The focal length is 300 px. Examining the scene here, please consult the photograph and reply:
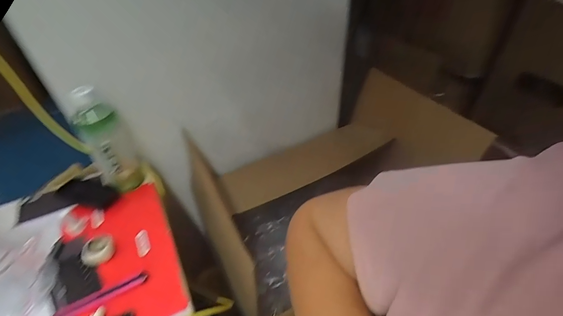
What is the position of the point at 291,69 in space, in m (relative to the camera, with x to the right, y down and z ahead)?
(0.026, -0.237, 0.809)

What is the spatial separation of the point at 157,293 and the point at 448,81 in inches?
43.63

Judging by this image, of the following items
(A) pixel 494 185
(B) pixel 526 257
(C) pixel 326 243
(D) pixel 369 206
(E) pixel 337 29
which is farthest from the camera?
(E) pixel 337 29

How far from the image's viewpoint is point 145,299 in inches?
16.44

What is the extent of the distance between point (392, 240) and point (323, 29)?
1.995 ft

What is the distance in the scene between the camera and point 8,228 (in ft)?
1.737

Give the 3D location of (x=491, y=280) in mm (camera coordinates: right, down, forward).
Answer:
(121, 71, 174)

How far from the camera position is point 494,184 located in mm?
185

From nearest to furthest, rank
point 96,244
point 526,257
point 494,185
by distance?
point 526,257 → point 494,185 → point 96,244

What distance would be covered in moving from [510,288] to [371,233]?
10.0cm

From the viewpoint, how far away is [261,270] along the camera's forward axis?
28.79 inches

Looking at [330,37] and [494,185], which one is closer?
[494,185]

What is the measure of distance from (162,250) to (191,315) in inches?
4.63

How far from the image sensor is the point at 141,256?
474 mm

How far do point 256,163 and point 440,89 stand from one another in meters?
0.762

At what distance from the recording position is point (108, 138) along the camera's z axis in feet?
1.648

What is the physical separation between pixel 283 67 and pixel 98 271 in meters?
0.623

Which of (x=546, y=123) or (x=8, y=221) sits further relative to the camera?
(x=546, y=123)

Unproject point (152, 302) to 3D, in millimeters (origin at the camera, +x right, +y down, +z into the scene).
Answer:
(-177, 199, 415)

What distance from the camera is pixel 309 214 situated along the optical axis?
0.328 m

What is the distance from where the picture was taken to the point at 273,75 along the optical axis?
2.839 feet

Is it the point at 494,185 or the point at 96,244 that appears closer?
the point at 494,185

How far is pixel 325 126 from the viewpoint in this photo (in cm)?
106.3
